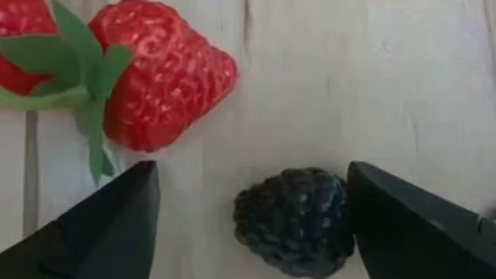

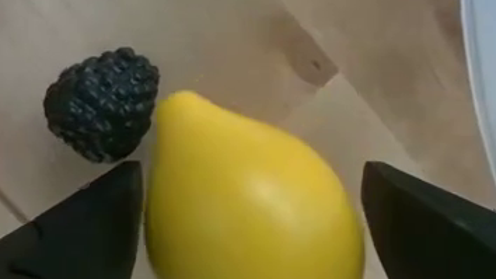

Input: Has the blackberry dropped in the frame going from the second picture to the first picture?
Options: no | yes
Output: yes
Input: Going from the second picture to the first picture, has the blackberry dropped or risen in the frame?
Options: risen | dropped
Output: dropped
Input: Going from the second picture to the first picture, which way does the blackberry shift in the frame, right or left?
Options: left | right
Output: right
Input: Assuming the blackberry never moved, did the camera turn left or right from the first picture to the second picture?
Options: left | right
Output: right
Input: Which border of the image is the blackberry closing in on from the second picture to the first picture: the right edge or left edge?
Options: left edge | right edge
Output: right edge
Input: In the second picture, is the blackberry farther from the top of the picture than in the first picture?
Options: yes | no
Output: no
